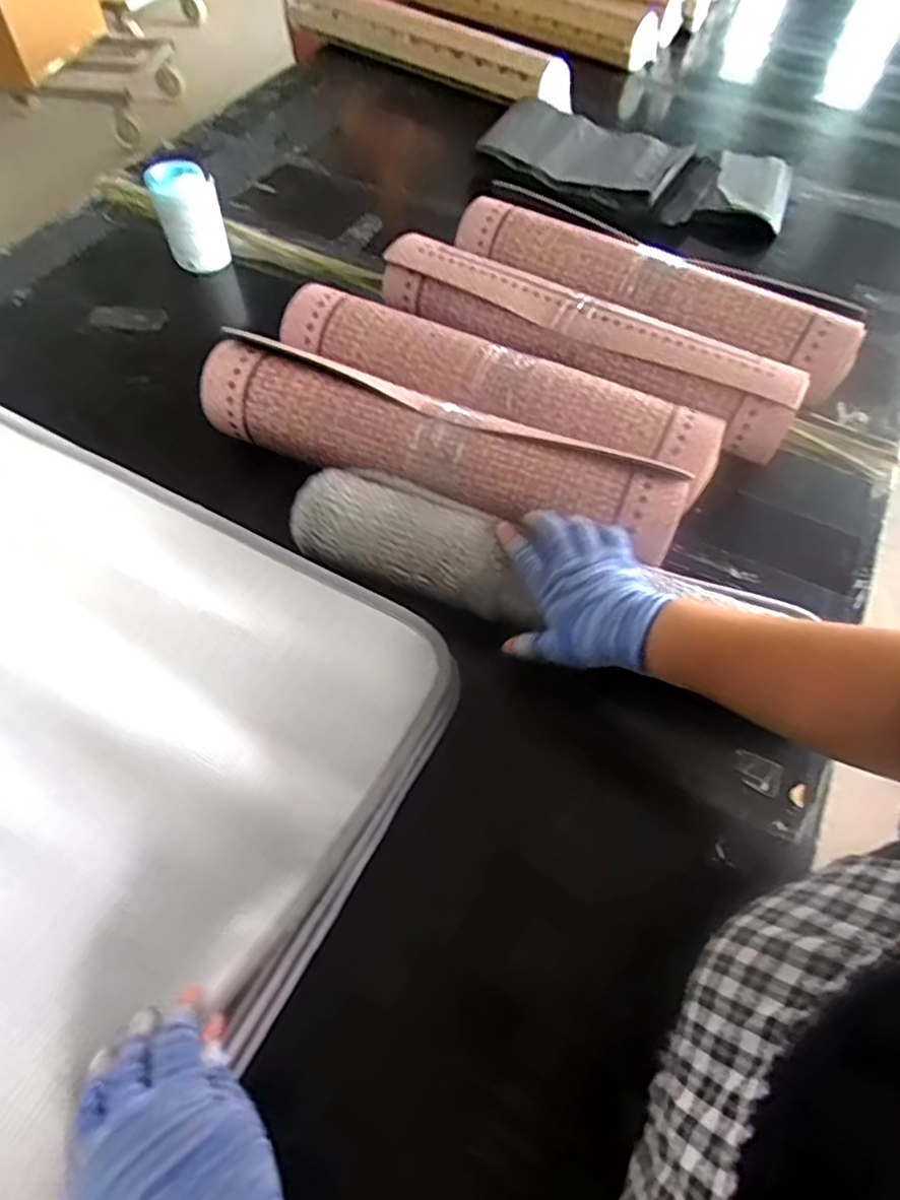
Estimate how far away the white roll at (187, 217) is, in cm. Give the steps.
Endpoints: (170, 160), (212, 274)
Actual size ≈ 17.1 cm
Size in pixels = √((212 - 170)² + (274 - 160)²) = 121 px
Focal length ≈ 640 px
Depth = focal length × actual size / size in pixels = 640 × 17.1 / 121 = 90.4 cm
